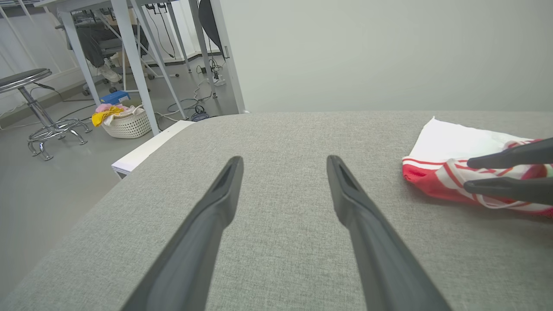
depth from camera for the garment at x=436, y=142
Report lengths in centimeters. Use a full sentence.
The garment at x=436, y=142 is at a depth of 26.8 cm.
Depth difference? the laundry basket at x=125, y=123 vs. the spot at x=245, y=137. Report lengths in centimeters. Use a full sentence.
The distance from the camera to the laundry basket at x=125, y=123 minus the distance to the spot at x=245, y=137 comes out to 79.8 cm.
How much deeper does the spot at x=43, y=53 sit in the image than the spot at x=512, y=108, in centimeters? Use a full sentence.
The additional distance from the camera to the spot at x=43, y=53, beyond the spot at x=512, y=108, is 150.3 cm.
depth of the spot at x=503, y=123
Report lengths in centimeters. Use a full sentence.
Measured from the camera, the spot at x=503, y=123 is 29.7 cm away.
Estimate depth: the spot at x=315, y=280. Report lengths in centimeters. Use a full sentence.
Seen from the camera, the spot at x=315, y=280 lies at a depth of 16.5 cm.
